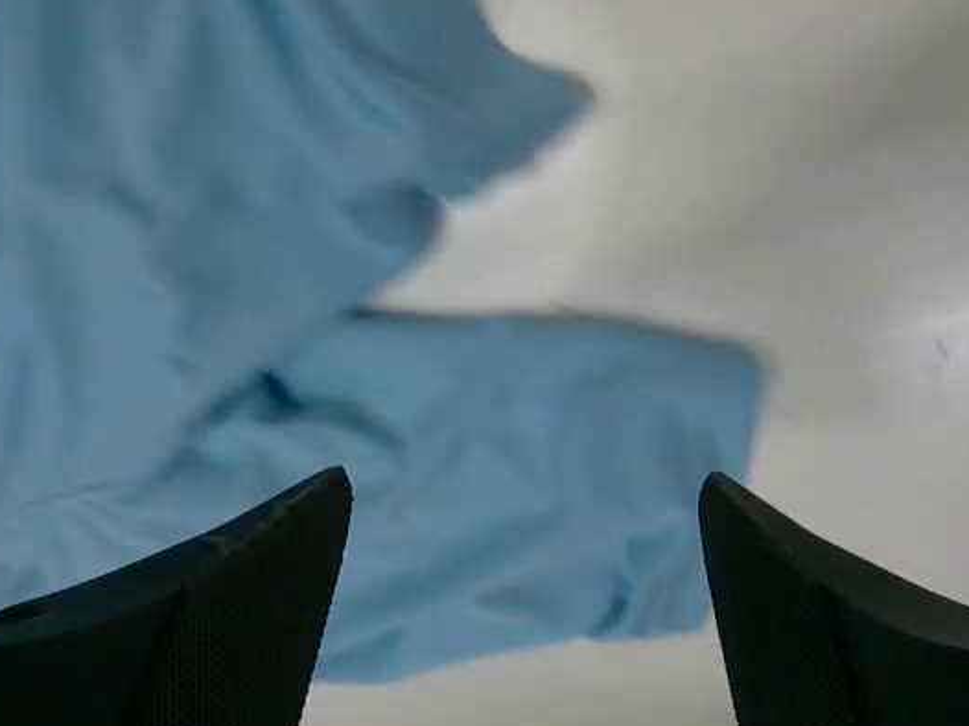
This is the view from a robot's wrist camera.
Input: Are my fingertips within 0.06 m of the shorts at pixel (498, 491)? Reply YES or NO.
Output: NO
